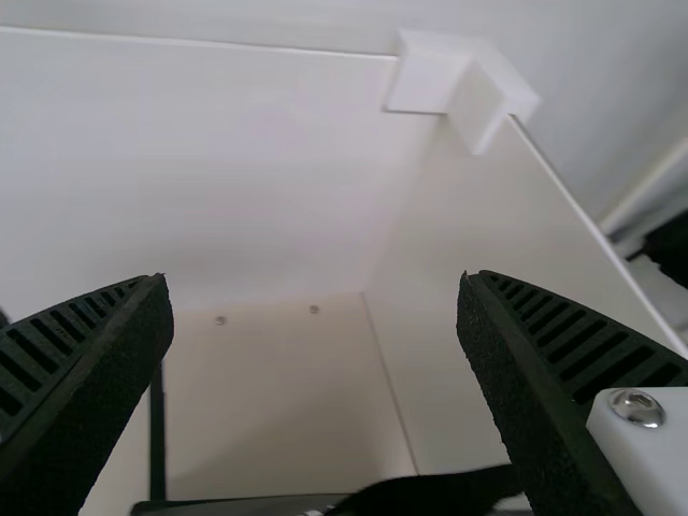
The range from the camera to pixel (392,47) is 14.8 inches.
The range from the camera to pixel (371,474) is 21.0 inches.
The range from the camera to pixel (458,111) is 15.6 inches.
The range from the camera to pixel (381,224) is 22.1 inches.
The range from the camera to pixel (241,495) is 19.4 inches.
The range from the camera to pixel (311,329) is 25.2 inches.
